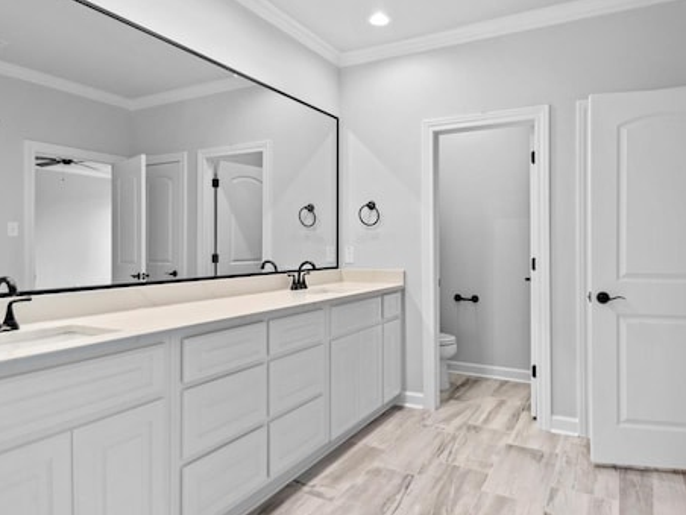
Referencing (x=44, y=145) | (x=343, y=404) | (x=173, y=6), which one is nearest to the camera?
(x=44, y=145)

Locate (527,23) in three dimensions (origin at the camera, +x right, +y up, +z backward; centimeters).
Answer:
(119, 150, -300)

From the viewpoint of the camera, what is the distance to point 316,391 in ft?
8.41

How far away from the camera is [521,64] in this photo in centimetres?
305

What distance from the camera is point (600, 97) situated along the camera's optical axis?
2524mm

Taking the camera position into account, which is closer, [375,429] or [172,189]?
[172,189]

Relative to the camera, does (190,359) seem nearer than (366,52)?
Yes

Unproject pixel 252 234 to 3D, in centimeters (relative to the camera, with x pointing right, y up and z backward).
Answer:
(-55, 14, -302)

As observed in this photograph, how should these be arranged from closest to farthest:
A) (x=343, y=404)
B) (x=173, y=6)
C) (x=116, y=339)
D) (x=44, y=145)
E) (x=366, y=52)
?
1. (x=116, y=339)
2. (x=44, y=145)
3. (x=173, y=6)
4. (x=343, y=404)
5. (x=366, y=52)

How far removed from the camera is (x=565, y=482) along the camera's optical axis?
2.41 meters

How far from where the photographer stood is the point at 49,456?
56.6 inches

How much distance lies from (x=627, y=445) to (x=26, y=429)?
2.69 meters

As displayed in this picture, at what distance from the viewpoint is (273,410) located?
2.26 metres

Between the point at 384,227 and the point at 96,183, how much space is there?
1971mm

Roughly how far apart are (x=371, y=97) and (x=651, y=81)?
6.02 ft

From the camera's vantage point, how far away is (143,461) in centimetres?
169

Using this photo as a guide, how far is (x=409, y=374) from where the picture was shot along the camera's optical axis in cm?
355

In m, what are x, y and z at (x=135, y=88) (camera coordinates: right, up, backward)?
(-0.95, 0.78, -2.27)

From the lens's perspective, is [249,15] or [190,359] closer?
[190,359]

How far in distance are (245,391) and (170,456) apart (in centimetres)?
39

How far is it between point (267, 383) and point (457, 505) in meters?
1.02

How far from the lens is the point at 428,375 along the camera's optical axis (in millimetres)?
3466

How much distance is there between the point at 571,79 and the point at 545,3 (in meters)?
0.49
